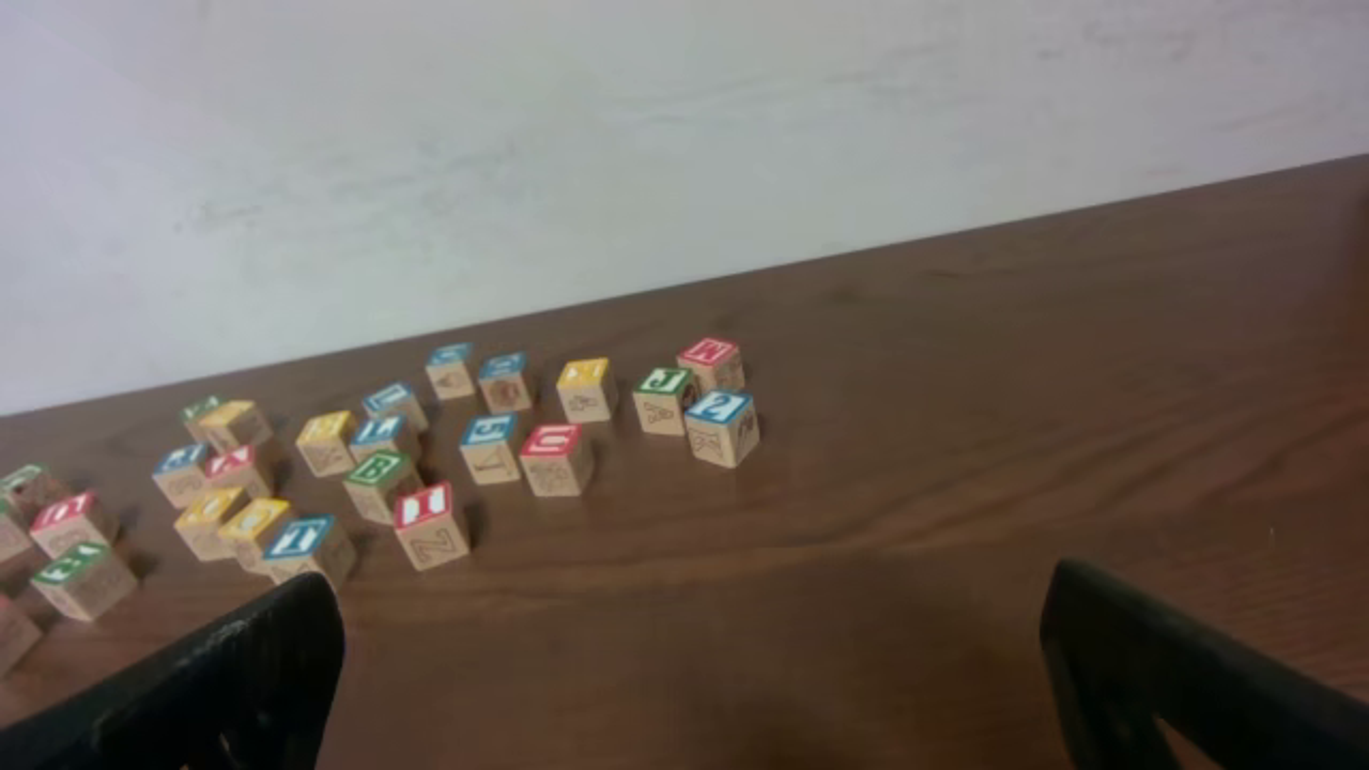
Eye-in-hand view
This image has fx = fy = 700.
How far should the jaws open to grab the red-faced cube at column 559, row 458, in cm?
3.9 centimetres

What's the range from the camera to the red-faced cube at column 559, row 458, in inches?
14.9 inches

